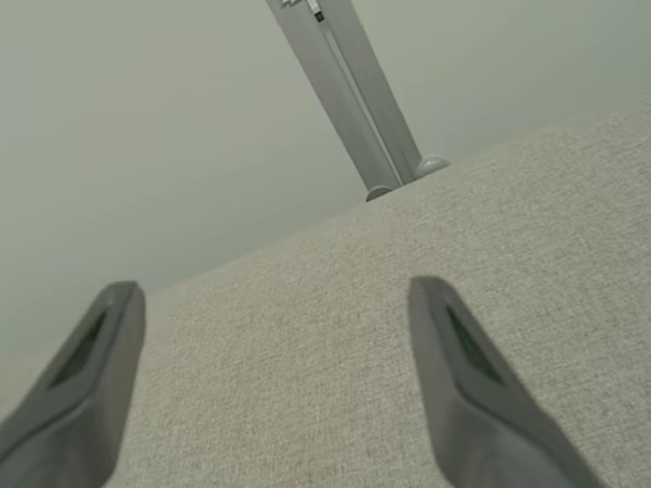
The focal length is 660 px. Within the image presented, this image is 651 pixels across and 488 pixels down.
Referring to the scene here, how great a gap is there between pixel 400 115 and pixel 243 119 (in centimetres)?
17.6

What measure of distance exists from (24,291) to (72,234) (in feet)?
0.423

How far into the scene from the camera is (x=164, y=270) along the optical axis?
0.845 m

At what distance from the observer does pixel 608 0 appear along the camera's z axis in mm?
677

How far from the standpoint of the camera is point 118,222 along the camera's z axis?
81.0cm

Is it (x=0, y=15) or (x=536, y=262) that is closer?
(x=536, y=262)

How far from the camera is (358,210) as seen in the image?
19.25 inches

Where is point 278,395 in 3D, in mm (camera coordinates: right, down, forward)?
(-24, 76, 329)

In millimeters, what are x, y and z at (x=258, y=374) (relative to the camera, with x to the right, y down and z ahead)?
(-36, 71, 353)

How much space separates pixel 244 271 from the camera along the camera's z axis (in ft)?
1.559

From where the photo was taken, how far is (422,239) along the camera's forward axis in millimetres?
393

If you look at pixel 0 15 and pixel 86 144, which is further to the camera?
pixel 86 144

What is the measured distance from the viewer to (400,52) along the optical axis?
2.329 feet

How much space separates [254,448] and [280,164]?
498 mm

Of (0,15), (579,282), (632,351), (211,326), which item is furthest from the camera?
(0,15)

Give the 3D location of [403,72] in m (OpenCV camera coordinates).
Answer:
(0.083, -0.184, 0.721)

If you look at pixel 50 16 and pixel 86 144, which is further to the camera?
pixel 86 144

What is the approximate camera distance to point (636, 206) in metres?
0.330

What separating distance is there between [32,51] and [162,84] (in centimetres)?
14.8

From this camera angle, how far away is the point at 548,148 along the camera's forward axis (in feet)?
1.394

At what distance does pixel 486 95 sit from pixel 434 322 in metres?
0.672

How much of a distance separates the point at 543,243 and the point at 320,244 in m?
0.162

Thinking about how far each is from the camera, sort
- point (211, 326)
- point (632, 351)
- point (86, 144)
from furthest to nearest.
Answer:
1. point (86, 144)
2. point (211, 326)
3. point (632, 351)
